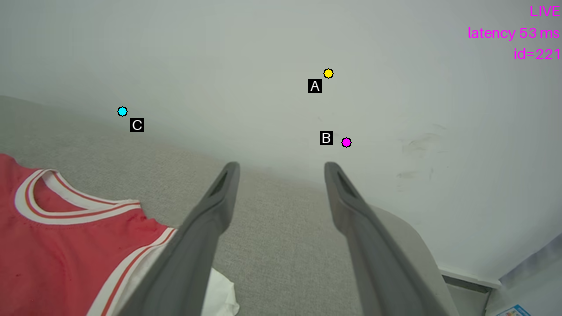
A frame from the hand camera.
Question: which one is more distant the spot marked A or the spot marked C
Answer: spot marked C

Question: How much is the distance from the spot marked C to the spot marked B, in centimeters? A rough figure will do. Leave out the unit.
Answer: 63

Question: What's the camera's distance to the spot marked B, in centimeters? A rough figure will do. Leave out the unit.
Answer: 54

